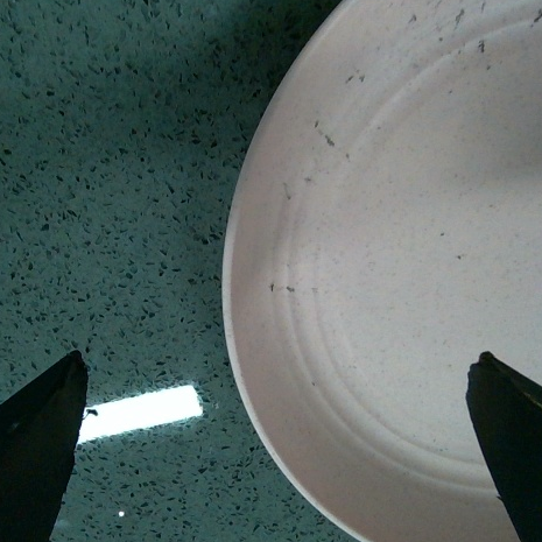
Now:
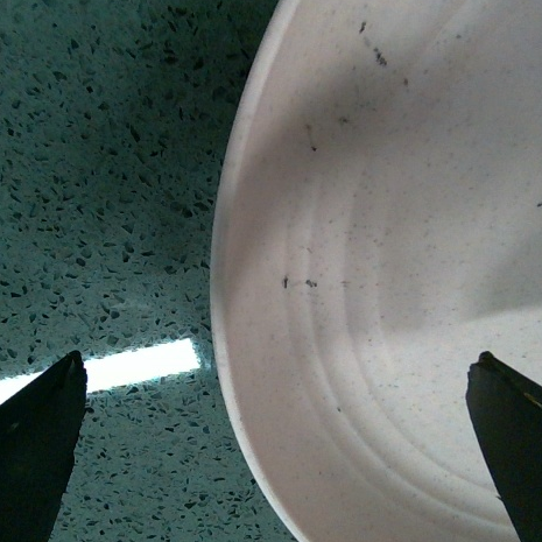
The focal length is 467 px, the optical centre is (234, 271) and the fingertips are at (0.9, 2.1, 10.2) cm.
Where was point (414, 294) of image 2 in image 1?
[362, 297]
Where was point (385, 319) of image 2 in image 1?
[344, 316]
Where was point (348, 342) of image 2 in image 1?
[318, 333]
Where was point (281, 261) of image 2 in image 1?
[269, 272]
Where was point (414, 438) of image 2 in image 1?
[371, 409]
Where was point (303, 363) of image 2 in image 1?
[286, 347]
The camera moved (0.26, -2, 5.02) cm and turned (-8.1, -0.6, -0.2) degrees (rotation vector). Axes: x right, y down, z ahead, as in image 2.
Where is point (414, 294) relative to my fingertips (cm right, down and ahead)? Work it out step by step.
Match in image 1: (362, 297)
Lens distortion: small
Corrected for the turn = (362, 297) rotated by (8.1, 0.6, 0.2) degrees = (368, 231)
Shift in y = 231 - 294 = -63 px
Pixels from centre = 231 - 271 = -40 px
Depth = (focal length * move down - pixels from centre * move ahead) / shift = (467 * (-2) - (-40) * 5.02) / (-63) = (-934 - (-200.8)) / (-63) = -733.2 / (-63) = 11.6 cm
Right of the camera = (x - centre x) * depth / focal length = (414 - 234) * 11.6 / 467 = 4.5 cm
Down from the camera = (y - centre y) * depth / focal length = (294 - 271) * 11.6 / 467 = 0.6 cm
Offset = (right, down, depth) - fingertips = (4.5, 0.6, 11.6) - (0.9, 2.1, 10.2) = (3.6, -1.5, 1.4) cm
Between the fingers? no
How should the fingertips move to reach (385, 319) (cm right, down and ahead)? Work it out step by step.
Match in image 1: (344, 316)
Lens distortion: small
Corrected for the turn = (344, 316) rotated by (8.1, 0.6, 0.2) degrees = (349, 250)
Shift in y = 250 - 319 = -69 px
Pixels from centre = 250 - 271 = -21 px
Depth = (focal length * move down - pixels from centre * move ahead) / shift = (467 * (-2) - (-21) * 5.02) / (-69) = (-934 - (-105.42)) / (-69) = -828.58 / (-69) = 12.0 cm
Right of the camera = (x - centre x) * depth / focal length = (385 - 234) * 12.0 / 467 = 3.9 cm
Down from the camera = (y - centre y) * depth / focal length = (319 - 271) * 12.0 / 467 = 1.2 cm
Offset = (right, down, depth) - fingertips = (3.9, 1.2, 12.0) - (0.9, 2.1, 10.2) = (3.0, -0.9, 1.8) cm
Between the fingers? no
